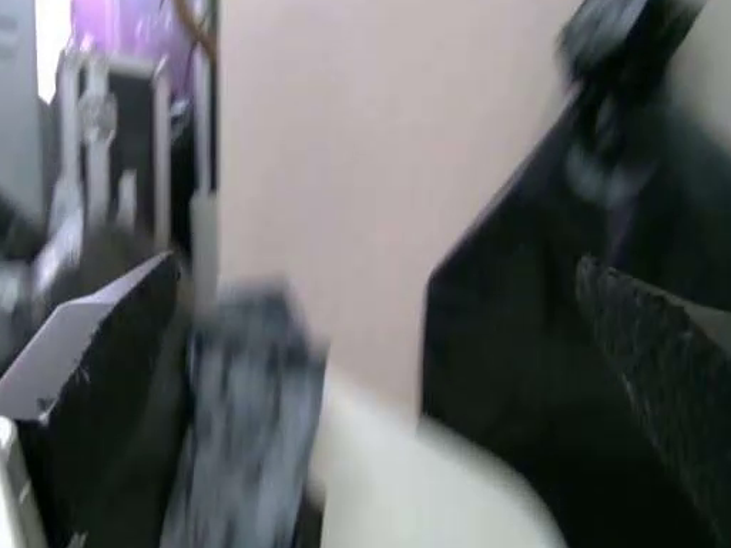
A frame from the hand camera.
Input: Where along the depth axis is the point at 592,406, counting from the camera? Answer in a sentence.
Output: It's about 35.2 centimetres away.
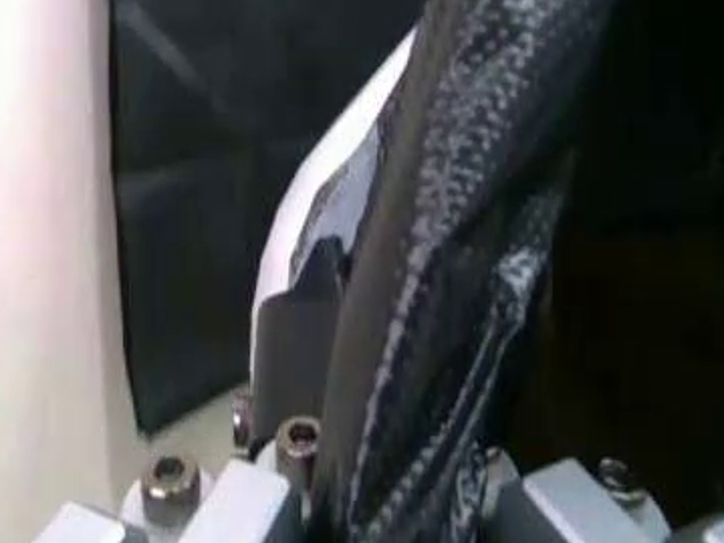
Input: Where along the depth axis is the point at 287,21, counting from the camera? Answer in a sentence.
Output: It's about 38.2 centimetres away.
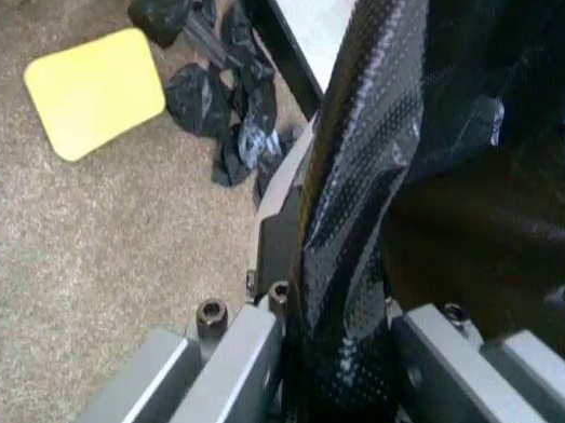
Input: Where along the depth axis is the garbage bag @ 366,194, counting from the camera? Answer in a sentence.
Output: It's about 7.5 centimetres away.
